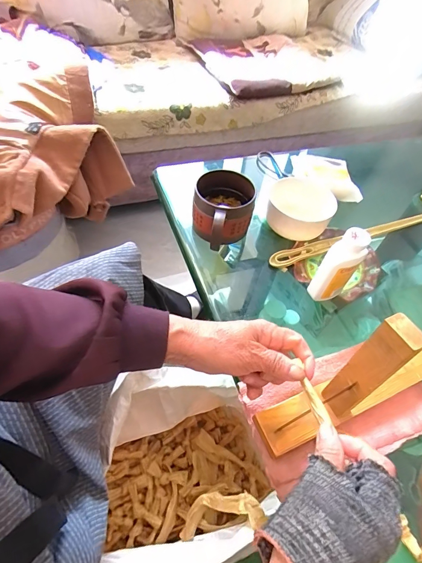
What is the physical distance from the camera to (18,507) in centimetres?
31.5

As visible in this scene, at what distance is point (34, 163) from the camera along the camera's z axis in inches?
26.86

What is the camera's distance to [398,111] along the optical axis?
1.17 m

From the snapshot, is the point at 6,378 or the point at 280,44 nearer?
the point at 6,378

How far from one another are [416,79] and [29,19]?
1344mm

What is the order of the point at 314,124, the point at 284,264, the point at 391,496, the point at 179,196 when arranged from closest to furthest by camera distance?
the point at 391,496 → the point at 284,264 → the point at 179,196 → the point at 314,124

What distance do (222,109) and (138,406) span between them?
84.1 centimetres

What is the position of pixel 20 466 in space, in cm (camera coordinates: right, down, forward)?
(-21.1, 20.5, 37.1)

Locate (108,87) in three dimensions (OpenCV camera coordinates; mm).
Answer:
(-287, -545, 940)

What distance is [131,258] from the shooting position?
542 millimetres

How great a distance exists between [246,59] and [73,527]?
4.370 ft

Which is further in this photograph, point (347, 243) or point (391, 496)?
point (347, 243)

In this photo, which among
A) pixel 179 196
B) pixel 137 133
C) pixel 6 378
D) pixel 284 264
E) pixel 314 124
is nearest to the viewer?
pixel 6 378

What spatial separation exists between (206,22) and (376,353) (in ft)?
4.41

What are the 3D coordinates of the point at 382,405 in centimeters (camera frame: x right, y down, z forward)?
(20.7, 14.9, 40.4)

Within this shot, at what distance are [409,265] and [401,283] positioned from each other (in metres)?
0.05

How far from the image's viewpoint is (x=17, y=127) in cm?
69.6

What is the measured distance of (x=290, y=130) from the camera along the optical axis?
1.11 m

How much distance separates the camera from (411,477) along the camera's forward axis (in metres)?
0.58

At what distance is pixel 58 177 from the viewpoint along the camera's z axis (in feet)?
2.38

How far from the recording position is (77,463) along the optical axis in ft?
1.40

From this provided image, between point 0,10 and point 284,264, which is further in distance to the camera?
point 0,10

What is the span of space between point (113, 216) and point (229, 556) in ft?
3.39
